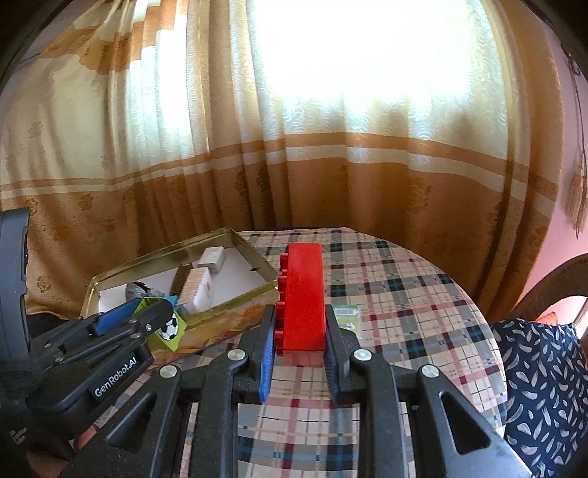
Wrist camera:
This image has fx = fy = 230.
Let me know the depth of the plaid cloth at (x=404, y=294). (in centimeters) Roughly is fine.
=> Looking through the camera, the plaid cloth at (x=404, y=294) is about 28 centimeters away.
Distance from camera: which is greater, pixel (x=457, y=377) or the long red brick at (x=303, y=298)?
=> Between the long red brick at (x=303, y=298) and pixel (x=457, y=377), the one that lies farther from the camera is pixel (x=457, y=377).
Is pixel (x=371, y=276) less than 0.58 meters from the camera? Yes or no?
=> yes
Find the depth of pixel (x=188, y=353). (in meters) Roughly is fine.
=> Pixel (x=188, y=353) sits 0.22 meters from the camera.
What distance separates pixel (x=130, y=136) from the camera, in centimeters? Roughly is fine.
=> Measured from the camera, pixel (x=130, y=136) is 86 centimeters away.
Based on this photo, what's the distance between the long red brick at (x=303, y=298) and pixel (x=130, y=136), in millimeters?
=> The distance of the long red brick at (x=303, y=298) from pixel (x=130, y=136) is about 1361 millimeters.
